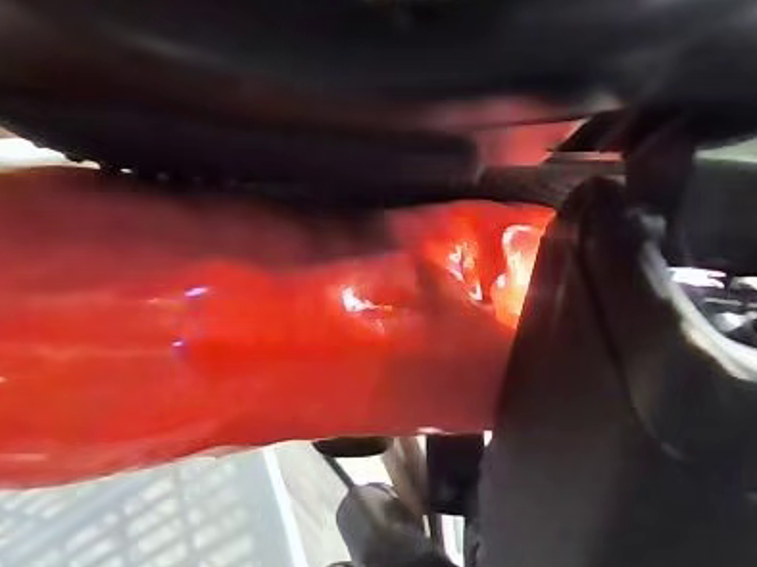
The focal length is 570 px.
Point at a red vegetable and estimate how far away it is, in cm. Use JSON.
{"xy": [27, 327], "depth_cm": 6.1}
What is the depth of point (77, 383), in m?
0.06
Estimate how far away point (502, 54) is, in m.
0.05
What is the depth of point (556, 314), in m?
0.06
